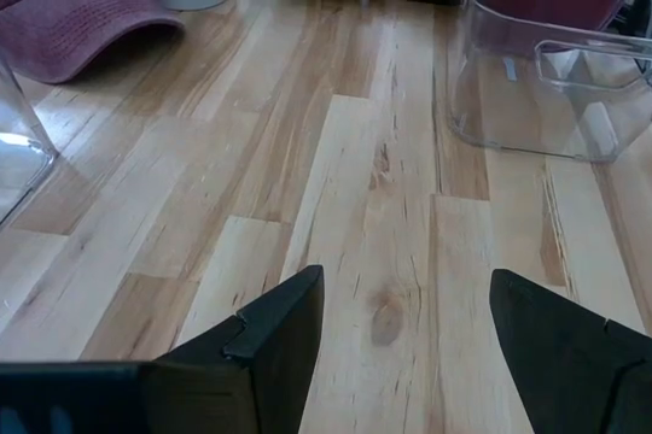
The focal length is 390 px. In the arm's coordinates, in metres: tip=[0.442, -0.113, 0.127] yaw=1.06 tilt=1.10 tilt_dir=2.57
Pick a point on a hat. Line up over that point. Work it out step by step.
Hat: pixel (53, 34)
Spot straight below the gripper: (376, 414)
Offset right in the picture ≈ -0.263 m
Offset up in the picture ≈ 0.252 m
Picture right, in the arm's axes = (cos(yaw), sin(yaw)) = (cos(1.06), sin(1.06)) = (0.489, 0.872)
Picture up, in the arm's axes = (-sin(yaw), cos(yaw)) = (-0.872, 0.489)
Move = offset right × picture right + offset up × picture up = -0.263 × (0.489, 0.872) + 0.252 × (-0.872, 0.489) = (-0.348, -0.106) m
Goal = tip + move = (0.442, -0.113) + (-0.348, -0.106) = (0.094, -0.219) m
Distance to move = √((-0.348)² + (-0.106)²) = 0.364 m
Lined up before moving (within 0.02 m)? 0.364 ≥ 0.02, so no
